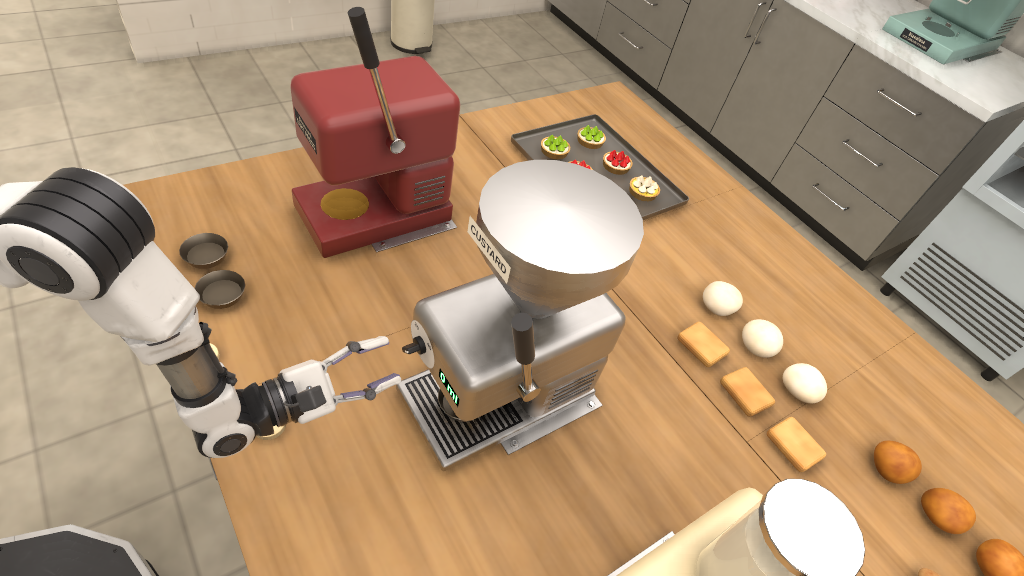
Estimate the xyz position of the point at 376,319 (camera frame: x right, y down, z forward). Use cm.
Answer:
(-26.1, 6.1, 116.0)

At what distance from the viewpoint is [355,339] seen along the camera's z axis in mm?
1122

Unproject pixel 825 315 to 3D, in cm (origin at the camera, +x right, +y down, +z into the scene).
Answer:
(71.0, 6.2, 136.5)

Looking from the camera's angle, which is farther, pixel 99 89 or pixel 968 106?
pixel 99 89

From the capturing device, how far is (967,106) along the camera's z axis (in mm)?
2265

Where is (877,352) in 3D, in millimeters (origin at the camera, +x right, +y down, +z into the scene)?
(797, 141, 1315)

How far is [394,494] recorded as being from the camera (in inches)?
37.21

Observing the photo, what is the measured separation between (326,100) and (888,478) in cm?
121.2

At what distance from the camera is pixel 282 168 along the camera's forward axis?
4.588 feet

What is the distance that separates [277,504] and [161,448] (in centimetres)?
117.3

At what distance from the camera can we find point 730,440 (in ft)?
3.63

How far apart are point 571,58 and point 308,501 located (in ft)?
11.48

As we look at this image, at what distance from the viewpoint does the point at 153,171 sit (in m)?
2.59

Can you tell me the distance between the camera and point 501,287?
942 millimetres

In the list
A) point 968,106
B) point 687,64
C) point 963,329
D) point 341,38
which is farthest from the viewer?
point 341,38

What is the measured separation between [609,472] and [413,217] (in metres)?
0.66

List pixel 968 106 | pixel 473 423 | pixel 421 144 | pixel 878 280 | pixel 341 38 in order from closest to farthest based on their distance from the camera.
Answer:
pixel 473 423 < pixel 421 144 < pixel 968 106 < pixel 878 280 < pixel 341 38

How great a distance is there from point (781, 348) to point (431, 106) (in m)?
0.85

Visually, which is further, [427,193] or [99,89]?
[99,89]

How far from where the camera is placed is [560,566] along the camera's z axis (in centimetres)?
91.4

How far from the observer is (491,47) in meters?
3.77

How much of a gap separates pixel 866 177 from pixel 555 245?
8.179 feet

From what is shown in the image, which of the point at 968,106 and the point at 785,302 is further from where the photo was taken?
the point at 968,106
